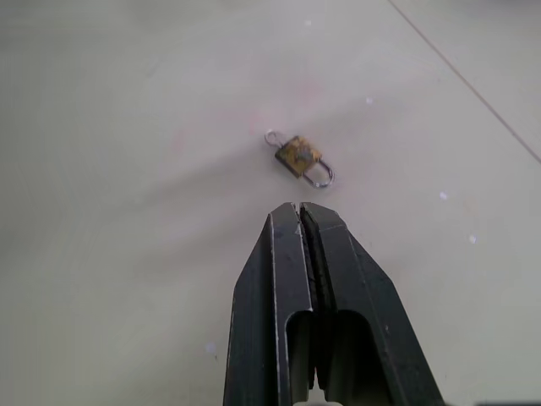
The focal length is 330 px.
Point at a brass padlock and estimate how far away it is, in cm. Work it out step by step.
Location: (296, 154)
Opposite edges: (271, 130), (329, 184)
Apparent span = √((329 - 271)² + (184 - 130)²) = 79 px
True span ≈ 5.6 cm
Distance = focal length · true span / apparent span = 330 · 5.6 / 79 = 23.4 cm
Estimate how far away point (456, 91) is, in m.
0.279
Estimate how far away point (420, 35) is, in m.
0.305
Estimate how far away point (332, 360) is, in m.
0.065
